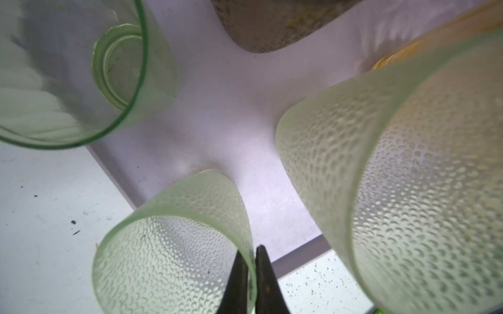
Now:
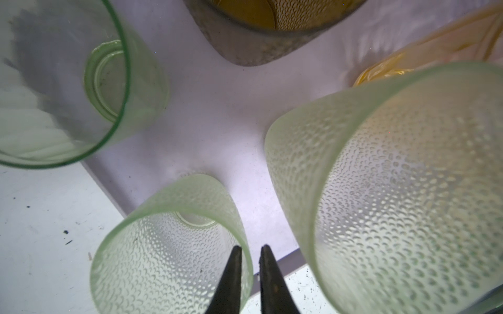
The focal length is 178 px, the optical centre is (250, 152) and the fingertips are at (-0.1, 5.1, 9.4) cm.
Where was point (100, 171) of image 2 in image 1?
[108, 160]
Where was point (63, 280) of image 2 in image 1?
[70, 271]
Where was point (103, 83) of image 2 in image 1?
[111, 69]
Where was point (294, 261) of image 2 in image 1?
[304, 255]
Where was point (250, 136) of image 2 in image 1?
[261, 127]
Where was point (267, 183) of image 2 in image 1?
[277, 175]
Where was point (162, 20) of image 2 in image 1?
[172, 3]
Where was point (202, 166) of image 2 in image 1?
[211, 157]
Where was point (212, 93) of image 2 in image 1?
[222, 81]
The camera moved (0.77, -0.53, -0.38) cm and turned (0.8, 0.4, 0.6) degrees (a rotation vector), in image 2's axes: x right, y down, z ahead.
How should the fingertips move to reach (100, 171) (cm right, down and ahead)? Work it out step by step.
In image 1: (108, 160)
Lens distortion: small
With the camera's turn undone = (108, 160) rotated by (-0.8, -0.4, -0.6) degrees = (106, 164)
Parallax in y = 164 - 171 = -7 px, too small to triangulate
Depth ~ 14.0 cm
Right of the camera = (x - centre x) * depth / focal length = (100 - 250) * 14.0 / 178 = -11.8 cm
Down from the camera = (y - centre y) * depth / focal length = (171 - 152) * 14.0 / 178 = 1.5 cm
From the fingertips = (right, down, depth) - fingertips = (-11.8, 1.5, 14.0) - (-0.1, 5.1, 9.4) = (-11.7, -3.6, 4.6) cm
Between the fingers? no
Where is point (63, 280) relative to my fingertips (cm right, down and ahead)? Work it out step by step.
In image 1: (70, 271)
Lens distortion: small
With the camera's turn undone = (70, 271) rotated by (-0.8, -0.4, -0.6) degrees = (67, 277)
Parallax in x = 67 - 63 = 4 px, too small to triangulate
Depth ~ 16.0 cm
Right of the camera ~ -16.9 cm
Down from the camera ~ 10.9 cm
From the fingertips = (right, down, depth) - fingertips = (-16.9, 10.9, 16.0) - (-0.1, 5.1, 9.4) = (-16.8, 5.8, 6.6) cm
Between the fingers? no
